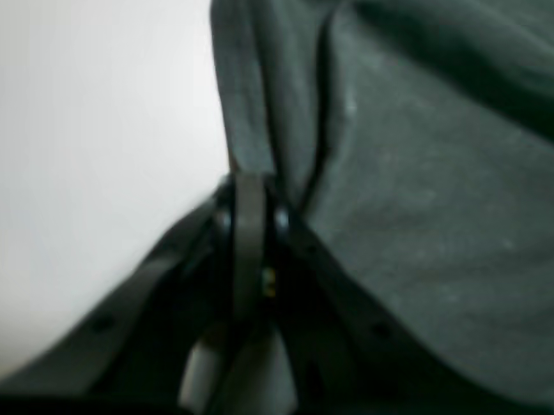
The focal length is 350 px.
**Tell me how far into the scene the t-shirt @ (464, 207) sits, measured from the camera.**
Estimated at 14.2 centimeters.

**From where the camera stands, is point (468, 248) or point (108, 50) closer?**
I'd say point (108, 50).

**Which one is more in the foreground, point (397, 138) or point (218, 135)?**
Point (218, 135), by the look of it.

